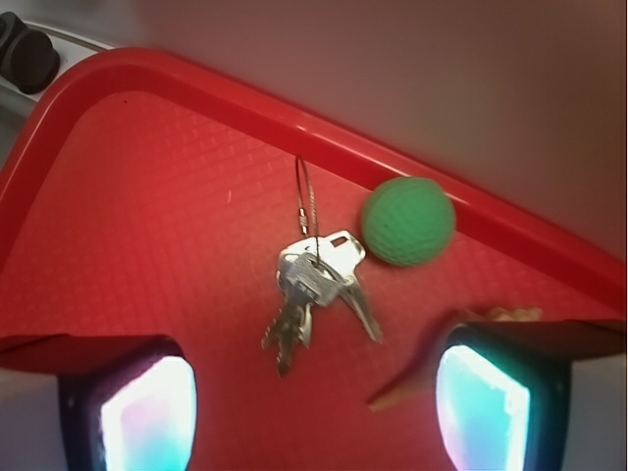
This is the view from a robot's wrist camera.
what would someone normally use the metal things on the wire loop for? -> they're normally used for opening and closing locks.
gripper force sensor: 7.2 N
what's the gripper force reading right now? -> it's 7.2 N
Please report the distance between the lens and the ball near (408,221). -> About 5.4 in.
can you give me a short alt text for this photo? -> a bunch of keys and a green ball sit on a red tray, with a robot's gripper fingers in the foreground.
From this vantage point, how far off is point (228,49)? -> About 7.0 in.
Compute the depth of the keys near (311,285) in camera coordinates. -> About 6.2 in.
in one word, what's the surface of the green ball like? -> dimpled
